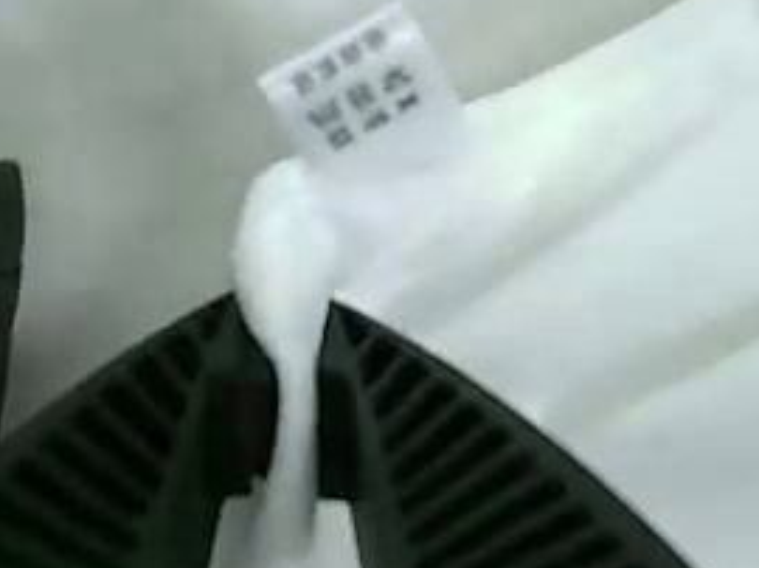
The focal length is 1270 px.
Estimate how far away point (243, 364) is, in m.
0.12
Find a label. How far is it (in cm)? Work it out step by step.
Location: (366, 105)
Edges: (296, 147), (442, 68)
Size in the image = √((442 − 296)² + (147 − 68)²) = 166 px
Physical size ≈ 1.8 cm
Depth = focal length × physical size / size in the image = 1270 × 1.8 / 166 = 13.8 cm
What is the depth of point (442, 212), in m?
0.14
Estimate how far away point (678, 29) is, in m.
0.14
